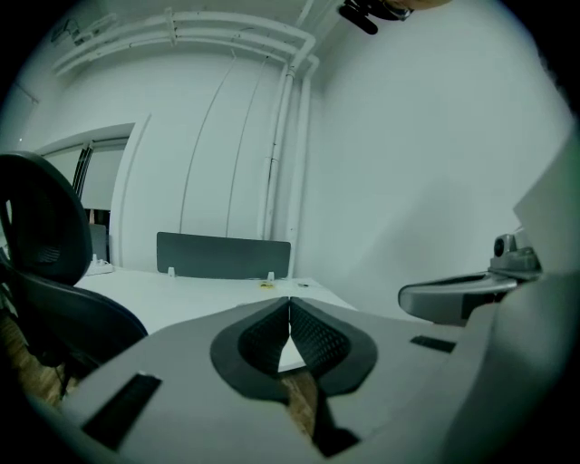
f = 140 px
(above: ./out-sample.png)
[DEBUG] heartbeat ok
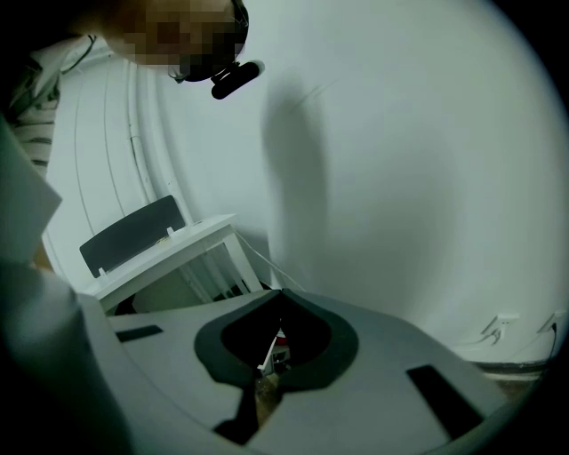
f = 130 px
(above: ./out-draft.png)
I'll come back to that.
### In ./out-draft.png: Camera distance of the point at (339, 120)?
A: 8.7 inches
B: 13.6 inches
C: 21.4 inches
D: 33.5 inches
A

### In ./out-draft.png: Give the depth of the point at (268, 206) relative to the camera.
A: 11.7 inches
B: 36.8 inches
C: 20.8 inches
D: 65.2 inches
C

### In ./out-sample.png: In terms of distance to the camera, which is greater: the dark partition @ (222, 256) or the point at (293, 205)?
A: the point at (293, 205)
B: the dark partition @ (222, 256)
A

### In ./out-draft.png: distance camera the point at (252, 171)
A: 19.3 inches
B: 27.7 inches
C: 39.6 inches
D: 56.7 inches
A

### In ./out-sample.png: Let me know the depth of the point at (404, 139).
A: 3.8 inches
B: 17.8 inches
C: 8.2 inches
B

